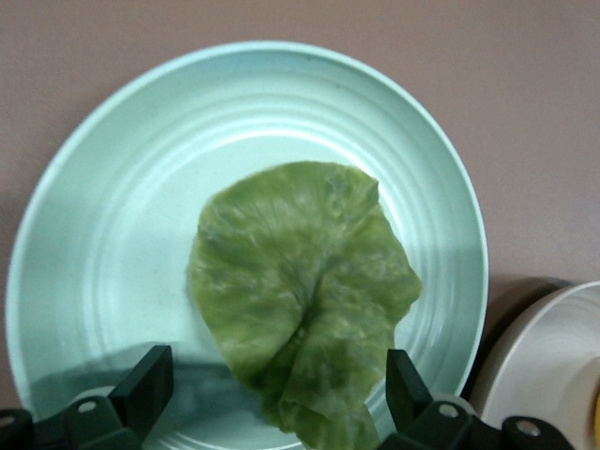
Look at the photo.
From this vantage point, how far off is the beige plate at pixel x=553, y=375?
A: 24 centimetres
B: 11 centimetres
A
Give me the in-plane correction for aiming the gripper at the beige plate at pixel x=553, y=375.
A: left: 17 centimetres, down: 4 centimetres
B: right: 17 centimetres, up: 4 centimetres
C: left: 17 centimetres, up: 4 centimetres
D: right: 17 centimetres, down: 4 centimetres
D
